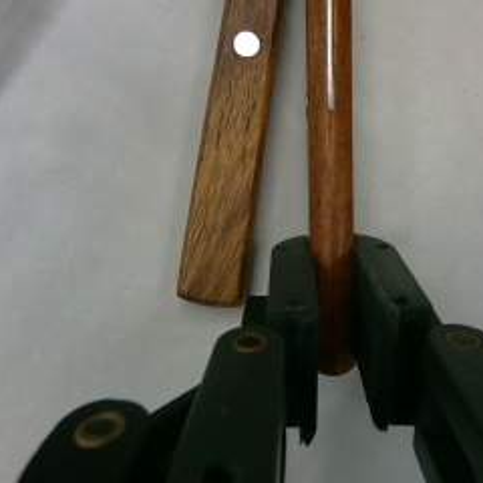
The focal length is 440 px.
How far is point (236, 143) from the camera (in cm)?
10.2
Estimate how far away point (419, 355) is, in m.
0.071
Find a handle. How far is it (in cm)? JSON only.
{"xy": [224, 200], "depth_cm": 10.2}
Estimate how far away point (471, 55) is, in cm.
11.3
